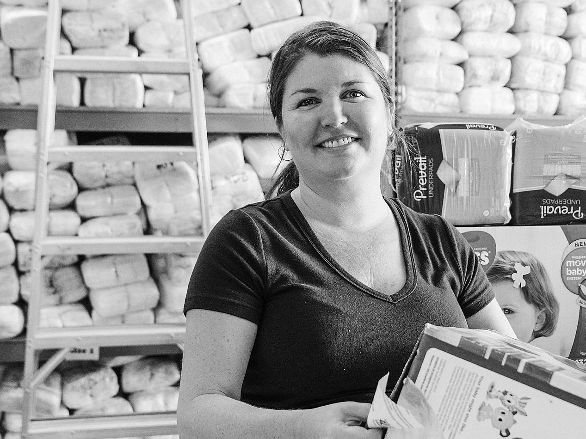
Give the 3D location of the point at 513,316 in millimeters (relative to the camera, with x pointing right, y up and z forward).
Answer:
(550, -243, 1716)

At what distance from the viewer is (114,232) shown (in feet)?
7.02

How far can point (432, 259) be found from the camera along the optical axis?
1170mm

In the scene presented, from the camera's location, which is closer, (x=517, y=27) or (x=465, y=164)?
(x=465, y=164)

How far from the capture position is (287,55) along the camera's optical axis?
115 centimetres

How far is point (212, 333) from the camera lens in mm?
980

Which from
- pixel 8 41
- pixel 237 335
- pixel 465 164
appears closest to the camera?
pixel 237 335

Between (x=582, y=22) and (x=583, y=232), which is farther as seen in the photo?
(x=582, y=22)

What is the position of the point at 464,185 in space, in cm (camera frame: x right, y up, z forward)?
(43, 8, 171)

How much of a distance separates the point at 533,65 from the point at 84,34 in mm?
1462

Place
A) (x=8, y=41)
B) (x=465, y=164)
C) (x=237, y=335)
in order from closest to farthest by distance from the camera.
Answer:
1. (x=237, y=335)
2. (x=465, y=164)
3. (x=8, y=41)

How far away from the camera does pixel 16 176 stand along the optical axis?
2115mm

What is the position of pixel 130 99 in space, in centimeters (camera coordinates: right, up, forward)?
(-48, 35, 211)

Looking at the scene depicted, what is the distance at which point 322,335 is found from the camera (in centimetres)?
99

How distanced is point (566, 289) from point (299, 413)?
1.14 metres

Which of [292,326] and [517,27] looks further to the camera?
[517,27]

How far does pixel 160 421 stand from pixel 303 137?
1130mm

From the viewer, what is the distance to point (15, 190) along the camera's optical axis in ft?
6.92

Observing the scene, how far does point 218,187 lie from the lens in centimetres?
221

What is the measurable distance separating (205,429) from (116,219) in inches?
51.9

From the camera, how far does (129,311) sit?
7.15 ft

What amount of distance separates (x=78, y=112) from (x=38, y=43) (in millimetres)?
237

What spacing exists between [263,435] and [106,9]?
161cm
